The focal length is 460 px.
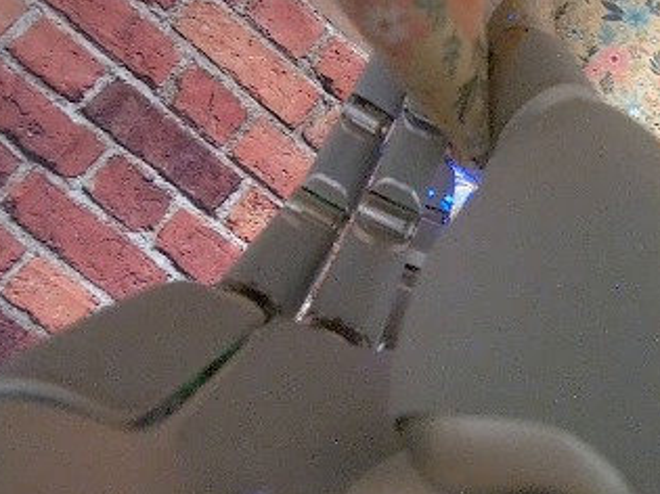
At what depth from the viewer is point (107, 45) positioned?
0.636 m

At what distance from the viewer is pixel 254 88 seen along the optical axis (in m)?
0.627

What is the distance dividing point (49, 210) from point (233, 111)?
0.756ft

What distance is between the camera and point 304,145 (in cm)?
62.3

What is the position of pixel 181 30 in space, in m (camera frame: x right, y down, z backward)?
(-0.171, -0.246, -0.632)

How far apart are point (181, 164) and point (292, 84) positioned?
162mm

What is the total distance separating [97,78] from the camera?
2.086 ft

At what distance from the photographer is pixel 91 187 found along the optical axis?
637 mm

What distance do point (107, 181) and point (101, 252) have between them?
0.257ft

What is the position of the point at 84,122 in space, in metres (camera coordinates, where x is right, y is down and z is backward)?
(-0.274, -0.136, -0.638)

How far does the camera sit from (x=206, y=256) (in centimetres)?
63.1

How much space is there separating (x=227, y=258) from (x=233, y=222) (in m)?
0.042

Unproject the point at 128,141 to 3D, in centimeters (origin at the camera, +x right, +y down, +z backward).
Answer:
(-22.7, -11.8, -63.5)

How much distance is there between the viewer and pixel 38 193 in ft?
2.102

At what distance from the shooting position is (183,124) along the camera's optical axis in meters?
0.633

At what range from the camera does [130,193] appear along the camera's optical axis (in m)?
0.635
